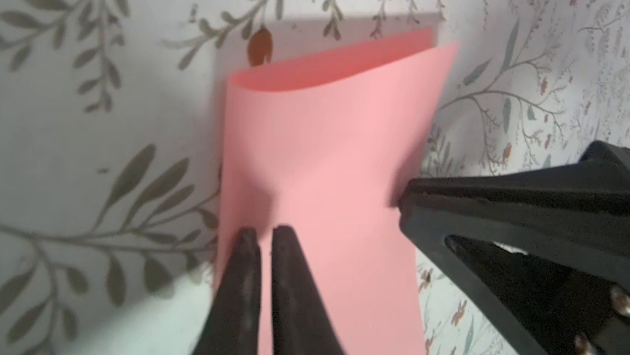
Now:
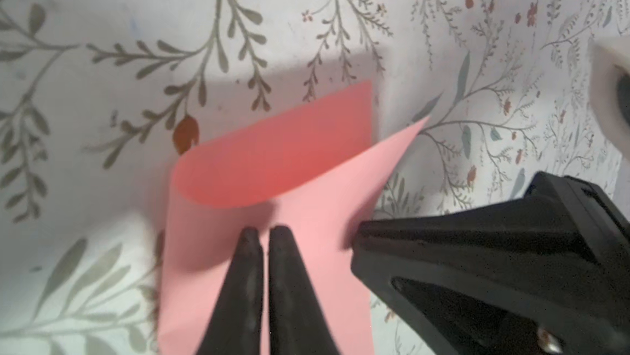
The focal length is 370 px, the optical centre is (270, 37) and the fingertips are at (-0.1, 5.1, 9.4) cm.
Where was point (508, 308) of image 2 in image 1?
[581, 268]
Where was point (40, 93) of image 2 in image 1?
out of view
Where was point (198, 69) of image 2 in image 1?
out of view
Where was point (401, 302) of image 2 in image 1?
[454, 262]
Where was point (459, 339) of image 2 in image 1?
[518, 304]
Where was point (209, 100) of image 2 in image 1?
[285, 15]
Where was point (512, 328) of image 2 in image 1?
[577, 295]
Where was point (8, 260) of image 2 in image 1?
[76, 156]
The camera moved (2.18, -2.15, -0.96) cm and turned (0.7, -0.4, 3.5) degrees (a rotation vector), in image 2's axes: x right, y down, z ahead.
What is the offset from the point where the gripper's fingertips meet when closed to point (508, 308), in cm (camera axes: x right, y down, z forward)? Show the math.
Match in image 1: (581, 268)
Lens distortion: small
Without the rotation = (581, 268) rotated by (-0.7, 0.4, -3.5) degrees = (602, 256)
Parallax in x = 602 - 508 = 94 px
Pixels from centre = 602 - 270 = 332 px
Depth = (focal length * move right - pixels from centre * move ahead) / parallax = (370 * 2.18 - 332 * (-0.96)) / 94 = (806.6 - (-318.72)) / 94 = 1125.32 / 94 = 12.0 cm
Right of the camera ~ 7.8 cm
Down from the camera ~ 8.3 cm
Offset = (right, down, depth) - fingertips = (7.8, 8.3, 12.0) - (-0.1, 5.1, 9.4) = (7.9, 3.2, 2.6) cm
Would the fingertips close on that exact spot? no
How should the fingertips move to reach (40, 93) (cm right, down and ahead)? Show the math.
Match in image 1: out of view, so can't triangulate
Depth by eye ~ 8.0 cm
Right of the camera = (x - centre x) * depth / focal length = (40 - 270) * 8.0 / 370 = -5.0 cm
Down from the camera = (y - centre y) * depth / focal length = (93 - 37) * 8.0 / 370 = 1.2 cm
Offset = (right, down, depth) - fingertips = (-5.0, 1.2, 8.0) - (-0.1, 5.1, 9.4) = (-4.9, -3.9, -1.4) cm
Would the fingertips close on that exact spot? no
